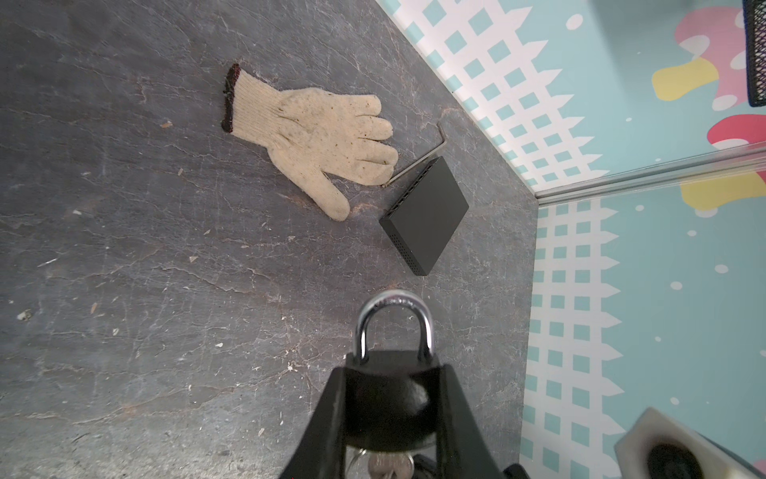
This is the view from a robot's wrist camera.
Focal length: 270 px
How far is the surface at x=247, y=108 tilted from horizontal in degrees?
Approx. 5°
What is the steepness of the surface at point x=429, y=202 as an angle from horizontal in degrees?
Approx. 1°
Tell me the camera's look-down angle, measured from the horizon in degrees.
Approx. 51°
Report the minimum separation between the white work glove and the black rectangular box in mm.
Approx. 29mm
